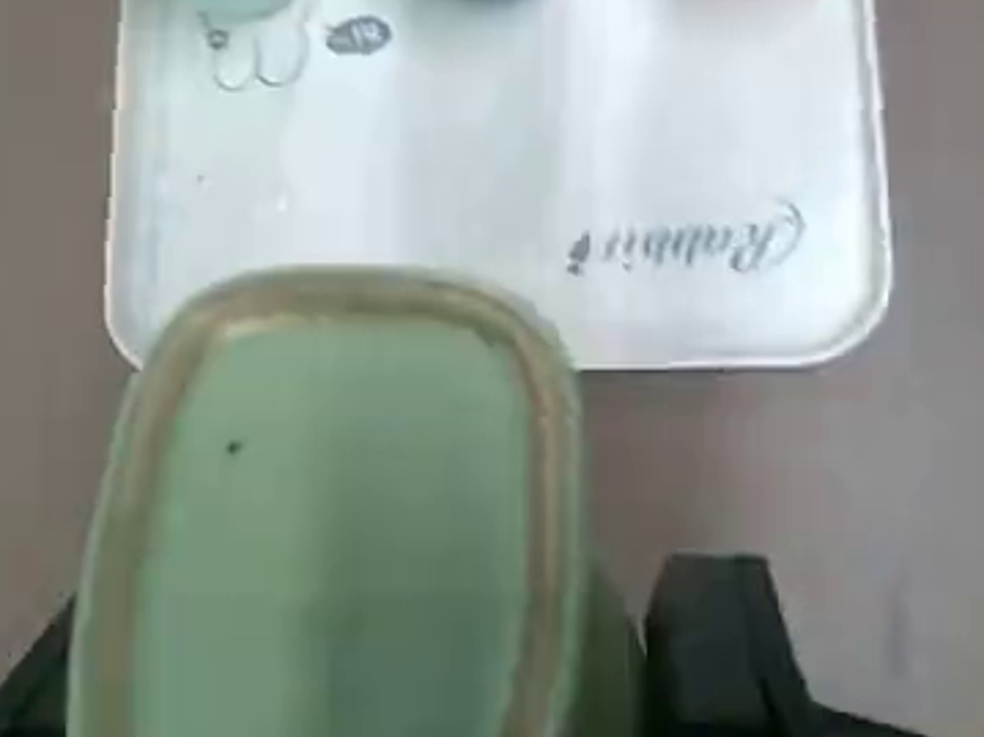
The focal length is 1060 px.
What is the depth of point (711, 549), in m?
0.378
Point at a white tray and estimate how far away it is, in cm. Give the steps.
Pixel: (642, 146)
Endpoints: (119, 90), (878, 90)
Apparent size = 878 − 119 = 759 px
Physical size ≈ 30.9 cm
Distance = focal length × physical size ÷ apparent size = 1060 × 30.9 ÷ 759 = 43.2 cm
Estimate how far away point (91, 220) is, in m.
0.452
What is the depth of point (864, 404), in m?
0.374
